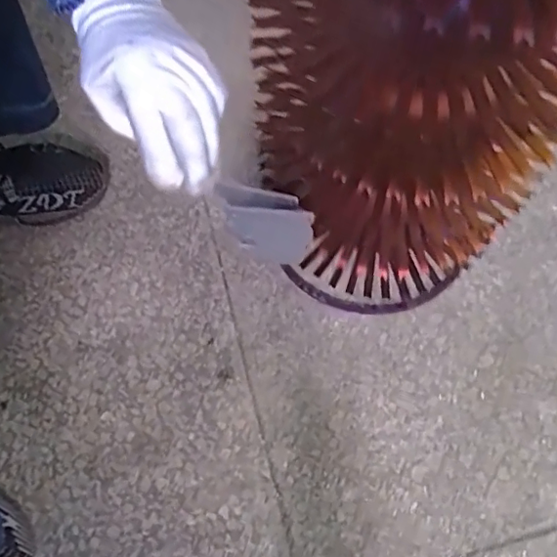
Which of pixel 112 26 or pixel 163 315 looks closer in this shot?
pixel 112 26

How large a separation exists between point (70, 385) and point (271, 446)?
21.7 cm

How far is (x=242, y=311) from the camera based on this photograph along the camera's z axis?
622 mm

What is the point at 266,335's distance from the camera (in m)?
0.613

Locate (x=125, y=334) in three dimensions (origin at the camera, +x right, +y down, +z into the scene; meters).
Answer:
(-0.164, 0.060, 0.613)

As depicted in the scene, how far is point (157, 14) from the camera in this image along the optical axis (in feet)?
1.313

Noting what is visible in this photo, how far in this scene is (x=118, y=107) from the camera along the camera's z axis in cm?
39.1

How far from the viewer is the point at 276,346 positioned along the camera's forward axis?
2.002 ft

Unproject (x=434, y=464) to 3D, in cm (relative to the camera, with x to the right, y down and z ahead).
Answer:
(15.4, 18.3, 56.5)

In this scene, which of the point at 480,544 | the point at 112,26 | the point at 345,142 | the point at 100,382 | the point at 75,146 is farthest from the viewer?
the point at 75,146

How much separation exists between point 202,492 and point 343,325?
8.66 inches

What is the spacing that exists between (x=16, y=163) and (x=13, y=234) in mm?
85

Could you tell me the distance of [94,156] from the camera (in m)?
0.668

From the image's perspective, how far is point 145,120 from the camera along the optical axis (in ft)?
1.250

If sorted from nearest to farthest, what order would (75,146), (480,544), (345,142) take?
(345,142)
(480,544)
(75,146)

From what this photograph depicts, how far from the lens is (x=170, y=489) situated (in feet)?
1.844

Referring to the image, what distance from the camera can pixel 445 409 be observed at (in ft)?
1.907

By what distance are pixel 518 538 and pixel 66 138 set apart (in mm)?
649

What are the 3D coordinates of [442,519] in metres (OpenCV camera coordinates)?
(0.156, 0.230, 0.547)

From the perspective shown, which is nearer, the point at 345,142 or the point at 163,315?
the point at 345,142

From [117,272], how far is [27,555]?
0.946 feet

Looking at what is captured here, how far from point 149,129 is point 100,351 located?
0.999 ft
